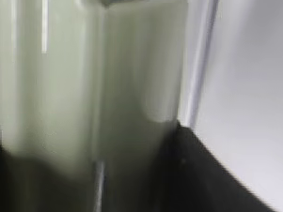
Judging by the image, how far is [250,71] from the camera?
0.30 m

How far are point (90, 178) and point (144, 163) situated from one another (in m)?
0.01

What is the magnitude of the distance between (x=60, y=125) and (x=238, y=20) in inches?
9.55

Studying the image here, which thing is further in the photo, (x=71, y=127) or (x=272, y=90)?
(x=272, y=90)

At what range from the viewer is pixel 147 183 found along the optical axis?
4.14 inches

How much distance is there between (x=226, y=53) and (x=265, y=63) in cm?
2.9

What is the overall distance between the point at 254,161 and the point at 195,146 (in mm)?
202

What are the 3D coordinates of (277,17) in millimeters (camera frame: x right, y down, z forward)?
(84, -56, 296)

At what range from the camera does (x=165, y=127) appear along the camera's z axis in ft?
0.34

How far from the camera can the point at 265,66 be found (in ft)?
0.98

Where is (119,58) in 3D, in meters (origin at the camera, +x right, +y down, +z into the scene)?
(-0.004, -0.009, 0.086)

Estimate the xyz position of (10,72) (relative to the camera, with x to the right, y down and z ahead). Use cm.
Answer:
(-2.8, -0.7, 9.7)

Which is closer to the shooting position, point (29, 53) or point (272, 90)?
point (29, 53)

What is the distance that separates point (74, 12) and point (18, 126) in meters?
0.03

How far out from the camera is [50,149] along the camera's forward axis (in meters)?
0.10

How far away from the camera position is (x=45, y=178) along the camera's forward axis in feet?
0.33

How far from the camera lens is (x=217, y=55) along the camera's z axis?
1.057 feet

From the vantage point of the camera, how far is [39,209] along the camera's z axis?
10.6 centimetres

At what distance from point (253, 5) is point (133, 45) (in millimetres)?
240

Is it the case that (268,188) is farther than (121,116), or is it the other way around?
(268,188)

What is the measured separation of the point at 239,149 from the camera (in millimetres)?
305
